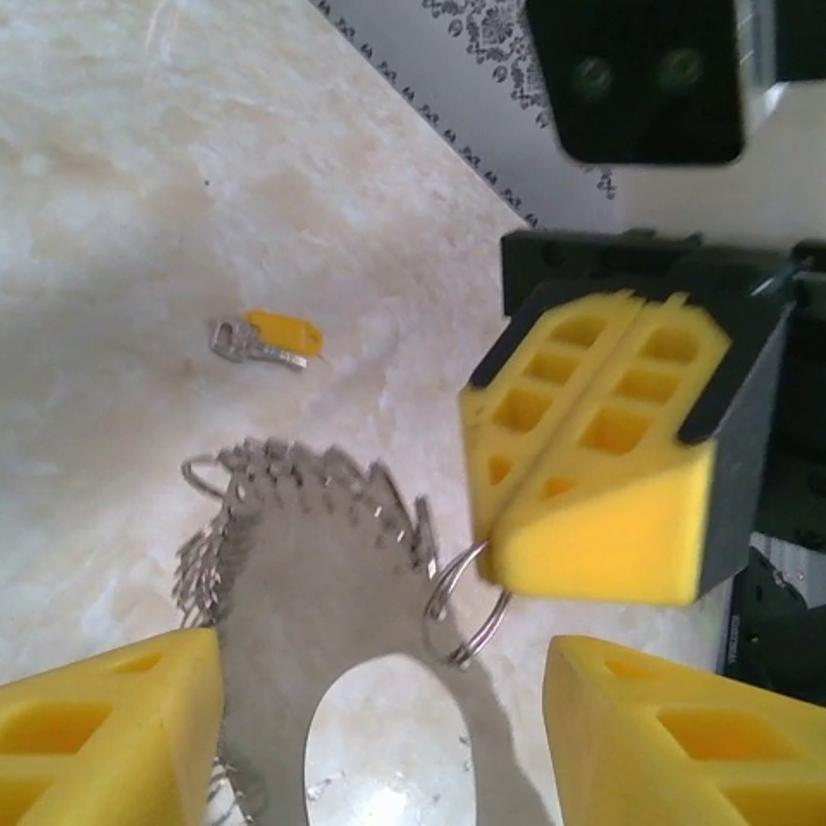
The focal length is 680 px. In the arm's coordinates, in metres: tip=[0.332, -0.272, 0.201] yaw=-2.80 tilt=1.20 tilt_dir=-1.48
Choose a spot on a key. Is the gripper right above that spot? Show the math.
Key: pixel (269, 334)
Going straight down, the gripper lands at: (74, 820)
Gap right in the image ≈ 0.034 m
Gap up in the image ≈ 0.228 m
Image right, in the arm's axes = (cos(yaw), sin(yaw)) = (cos(-2.80), sin(-2.80)) = (-0.942, -0.335)
Image up, in the arm's axes = (-sin(yaw), cos(yaw)) = (0.335, -0.942)
Move = gap right × image right + gap up × image up = 0.034 × (-0.942, -0.335) + 0.228 × (0.335, -0.942) = (0.044, -0.226) m
Goal = tip + move = (0.332, -0.272) + (0.044, -0.226) = (0.376, -0.498) m
Length of the move = √(0.044² + (-0.226)²) = 0.230 m
Lined up (within 0.02 m)? 0.230 ≥ 0.02, so no
